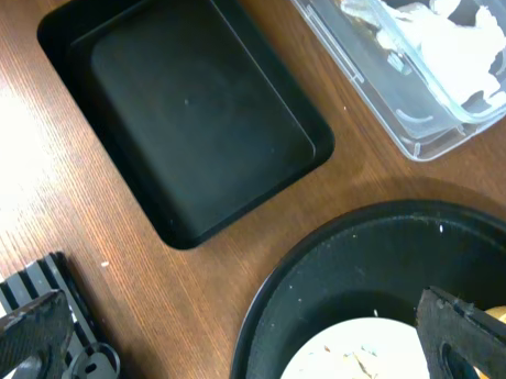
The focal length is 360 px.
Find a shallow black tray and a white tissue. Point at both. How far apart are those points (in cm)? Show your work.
Shallow black tray: pixel (213, 132), depth ≈ 37.5 cm
White tissue: pixel (458, 48), depth ≈ 35.6 cm
Gap in the image plane ≈ 26.0 cm
Depth gap = 37.5 - 35.6 = 1.9 cm
Distance = sqrt(gap in the image plane^2 + depth gap^2) = sqrt(26.0^2 + 1.9^2) = 26.1 cm
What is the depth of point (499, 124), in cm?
38.7
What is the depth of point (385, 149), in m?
0.379
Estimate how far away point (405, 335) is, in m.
0.341
